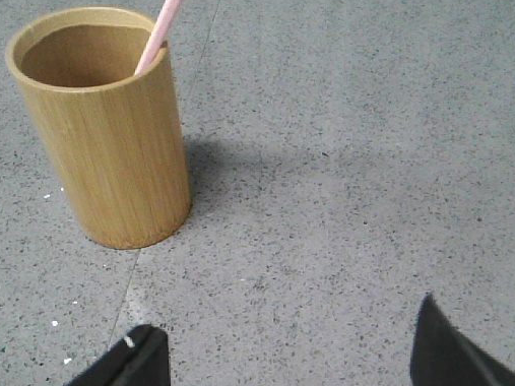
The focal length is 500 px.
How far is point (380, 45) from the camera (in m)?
0.509
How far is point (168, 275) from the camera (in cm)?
33.0
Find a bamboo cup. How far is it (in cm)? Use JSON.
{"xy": [108, 131], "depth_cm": 26.2}
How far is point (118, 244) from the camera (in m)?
0.337
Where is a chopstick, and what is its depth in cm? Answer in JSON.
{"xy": [159, 29], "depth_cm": 25.9}
